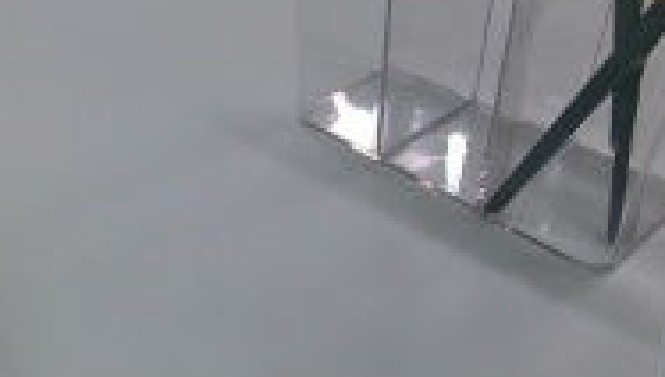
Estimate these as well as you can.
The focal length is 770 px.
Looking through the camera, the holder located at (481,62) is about 227 millimeters away.
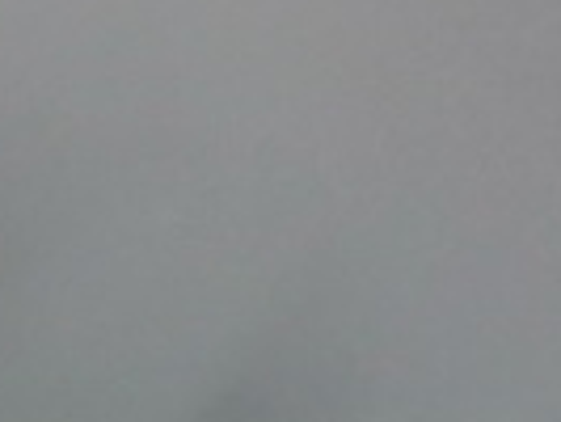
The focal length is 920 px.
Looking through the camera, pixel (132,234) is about 198 millimeters away.
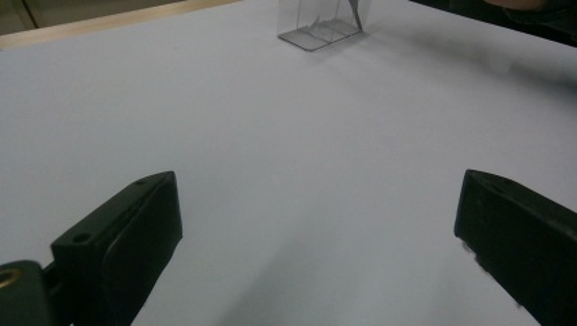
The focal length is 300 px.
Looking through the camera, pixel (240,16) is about 415 millimeters away.
